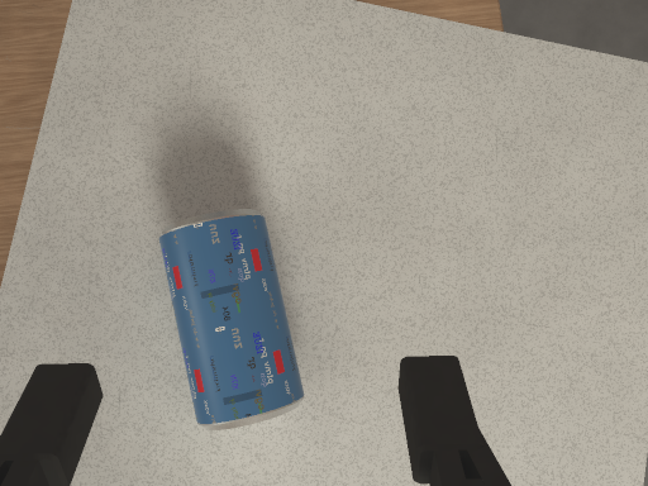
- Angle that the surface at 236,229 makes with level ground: 29°
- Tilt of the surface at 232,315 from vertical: 84°
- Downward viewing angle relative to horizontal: 83°
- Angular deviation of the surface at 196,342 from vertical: 52°
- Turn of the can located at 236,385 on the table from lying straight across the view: 77°
